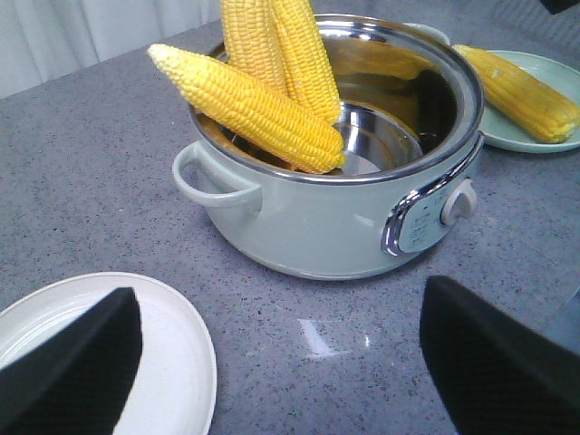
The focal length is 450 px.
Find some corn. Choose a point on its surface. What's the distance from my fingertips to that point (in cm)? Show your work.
Where the fingertips would meet: pixel (280, 308), depth ≈ 12.0 cm
Corn: pixel (526, 100), depth ≈ 50.3 cm
Ahead = object depth - fingertip depth = 50.3 - 12.0 = 38.3 cm
Right of the fingertips ≈ 27.5 cm
Down from the fingertips ≈ -13.8 cm
Distance = √(ahead² + right² + down²) = √(38.3² + 27.5² + (-13.8)²) = 49.1 cm
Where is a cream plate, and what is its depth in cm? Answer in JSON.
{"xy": [502, 133], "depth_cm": 51.9}
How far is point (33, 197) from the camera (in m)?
0.48
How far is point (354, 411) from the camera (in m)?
0.33
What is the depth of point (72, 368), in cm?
8.4
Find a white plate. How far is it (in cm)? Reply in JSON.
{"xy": [172, 396], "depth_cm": 32.7}
